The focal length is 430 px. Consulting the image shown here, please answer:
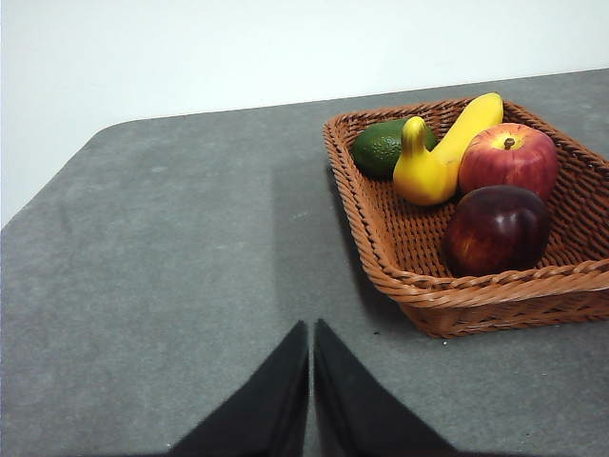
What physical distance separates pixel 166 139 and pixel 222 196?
21.8cm

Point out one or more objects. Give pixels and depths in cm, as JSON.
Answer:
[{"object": "wicker basket", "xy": [380, 249], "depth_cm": 24.4}, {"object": "red apple", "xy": [508, 157], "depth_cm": 31.2}, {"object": "dark green avocado", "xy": [383, 146], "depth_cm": 40.4}, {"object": "plum", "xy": [497, 228], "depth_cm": 25.9}, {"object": "yellow banana", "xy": [440, 155], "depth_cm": 35.7}]

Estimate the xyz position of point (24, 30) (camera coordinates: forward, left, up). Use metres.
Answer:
(0.606, 0.404, 0.279)

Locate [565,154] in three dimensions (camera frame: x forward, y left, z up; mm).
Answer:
(342, -200, 59)

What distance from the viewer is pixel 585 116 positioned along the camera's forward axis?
1.808ft

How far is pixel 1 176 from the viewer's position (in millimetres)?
712

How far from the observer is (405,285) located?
222mm

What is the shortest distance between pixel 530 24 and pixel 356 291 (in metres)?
0.596

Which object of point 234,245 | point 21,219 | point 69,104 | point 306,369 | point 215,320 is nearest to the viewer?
point 306,369

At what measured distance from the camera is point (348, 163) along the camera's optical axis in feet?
1.146

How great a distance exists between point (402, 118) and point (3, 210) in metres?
0.697

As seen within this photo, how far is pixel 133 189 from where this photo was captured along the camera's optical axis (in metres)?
0.483

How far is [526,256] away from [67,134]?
69.4 cm

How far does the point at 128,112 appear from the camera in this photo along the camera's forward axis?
68.4 centimetres

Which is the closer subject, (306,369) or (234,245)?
(306,369)

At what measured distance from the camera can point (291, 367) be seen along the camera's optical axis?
0.093 m

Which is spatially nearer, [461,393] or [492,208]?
[461,393]

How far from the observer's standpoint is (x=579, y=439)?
8.19 inches
